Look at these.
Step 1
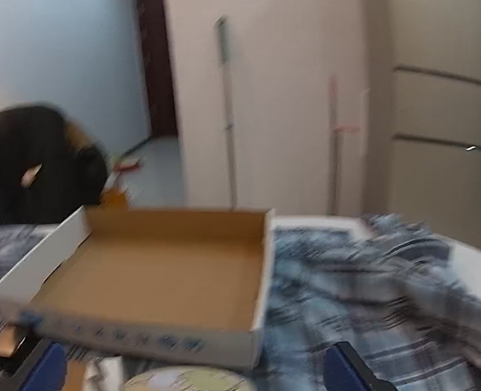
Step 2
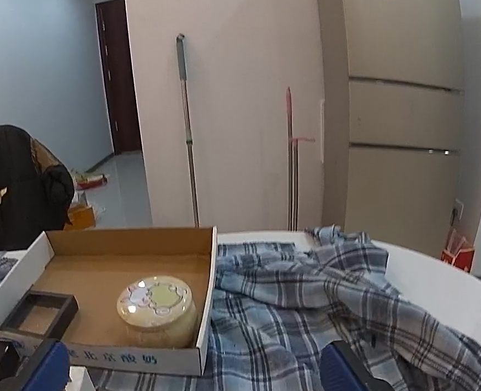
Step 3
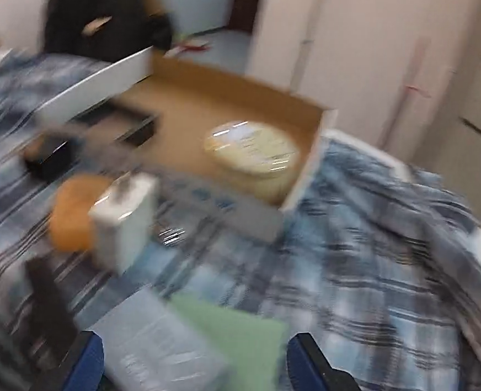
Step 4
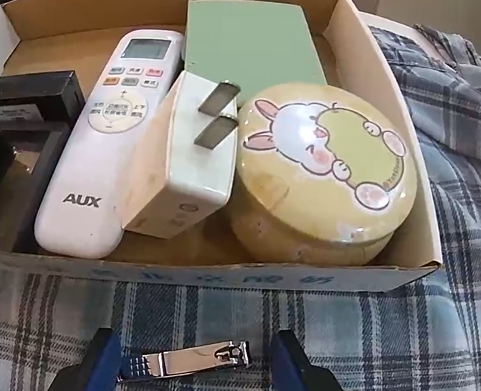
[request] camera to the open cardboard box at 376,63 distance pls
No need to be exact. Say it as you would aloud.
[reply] Sixteen centimetres
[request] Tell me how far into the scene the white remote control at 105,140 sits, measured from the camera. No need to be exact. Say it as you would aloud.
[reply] Fourteen centimetres
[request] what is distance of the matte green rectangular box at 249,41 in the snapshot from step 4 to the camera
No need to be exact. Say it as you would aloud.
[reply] Seventeen centimetres
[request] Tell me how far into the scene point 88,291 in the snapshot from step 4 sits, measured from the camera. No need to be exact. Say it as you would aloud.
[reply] Twelve centimetres
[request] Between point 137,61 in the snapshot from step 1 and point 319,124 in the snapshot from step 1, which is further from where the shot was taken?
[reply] Point 137,61 in the snapshot from step 1
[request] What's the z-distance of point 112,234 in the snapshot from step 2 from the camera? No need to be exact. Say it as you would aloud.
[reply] Forty-one centimetres
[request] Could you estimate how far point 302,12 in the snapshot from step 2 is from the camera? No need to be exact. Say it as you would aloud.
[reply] One hundred forty-nine centimetres
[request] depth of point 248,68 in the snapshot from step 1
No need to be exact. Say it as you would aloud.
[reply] One hundred fifty-eight centimetres
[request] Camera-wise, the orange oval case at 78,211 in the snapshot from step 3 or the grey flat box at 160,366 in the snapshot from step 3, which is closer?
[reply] The grey flat box
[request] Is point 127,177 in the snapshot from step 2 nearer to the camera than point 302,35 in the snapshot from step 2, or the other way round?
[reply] Point 302,35 in the snapshot from step 2
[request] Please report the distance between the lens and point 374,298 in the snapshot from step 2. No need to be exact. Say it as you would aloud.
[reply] Twenty-eight centimetres
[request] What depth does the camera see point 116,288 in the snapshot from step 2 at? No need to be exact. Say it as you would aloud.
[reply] Thirty-six centimetres
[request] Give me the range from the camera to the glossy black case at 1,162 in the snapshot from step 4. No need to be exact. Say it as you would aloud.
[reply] Thirteen centimetres
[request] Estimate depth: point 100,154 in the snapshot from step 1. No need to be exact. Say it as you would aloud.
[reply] One hundred forty-two centimetres
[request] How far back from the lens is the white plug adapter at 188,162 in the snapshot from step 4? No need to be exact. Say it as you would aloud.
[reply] Nine centimetres
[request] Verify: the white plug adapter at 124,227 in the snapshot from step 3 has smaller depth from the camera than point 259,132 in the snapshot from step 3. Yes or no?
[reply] Yes
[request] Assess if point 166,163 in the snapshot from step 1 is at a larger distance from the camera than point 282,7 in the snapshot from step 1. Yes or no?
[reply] Yes
